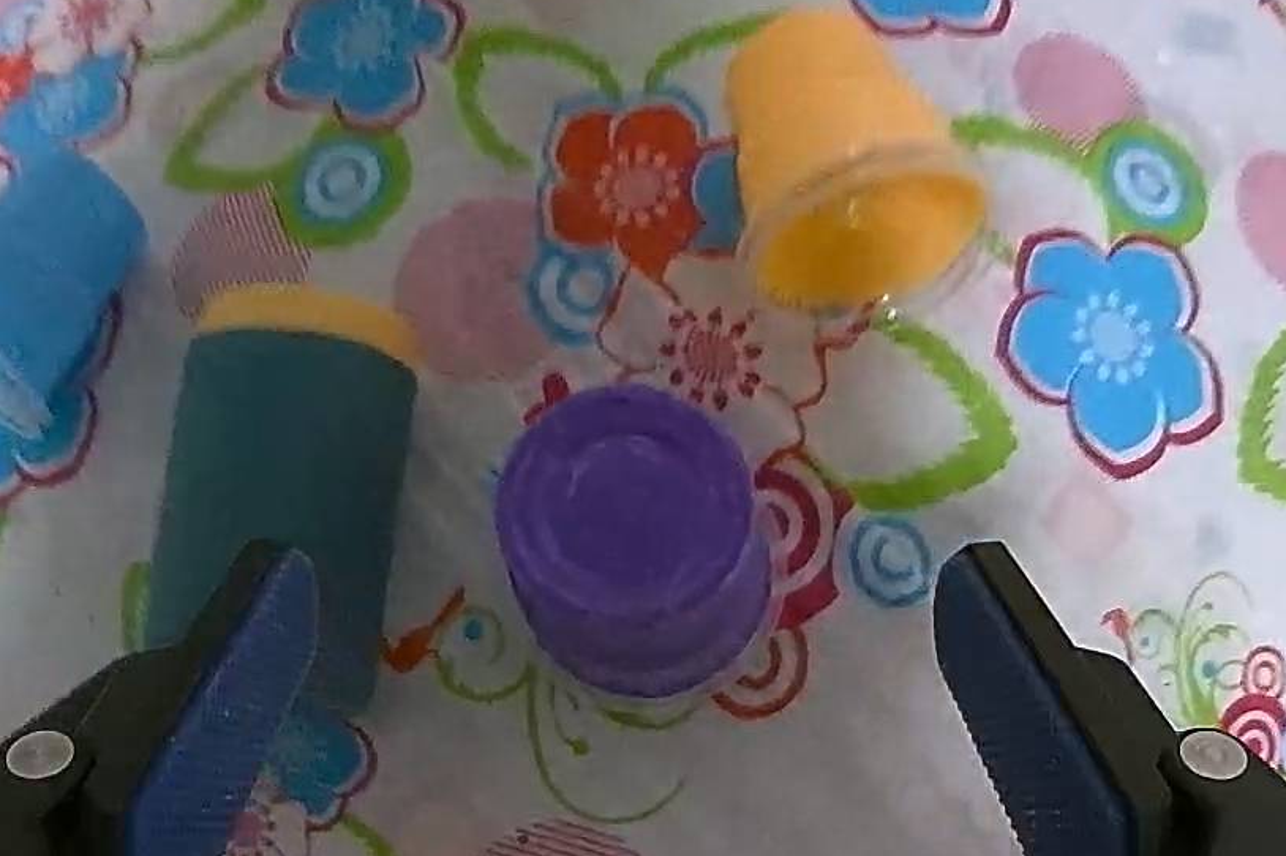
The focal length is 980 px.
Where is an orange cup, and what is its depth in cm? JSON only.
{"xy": [842, 168], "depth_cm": 24.3}
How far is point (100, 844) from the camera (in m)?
0.064
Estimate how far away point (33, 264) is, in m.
0.262
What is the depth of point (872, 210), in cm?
28.2
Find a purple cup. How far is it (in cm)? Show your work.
Position in the image: (632, 540)
Edges: (512, 587), (757, 496)
Size in the image = sqrt((757 - 512)**2 + (587 - 496)**2) = 261 px
Physical size ~ 5.2 cm
Distance from the camera = focal length * physical size / size in the image = 980 * 5.2 / 261 = 19.5 cm
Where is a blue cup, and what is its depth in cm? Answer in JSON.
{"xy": [22, 280], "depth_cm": 25.8}
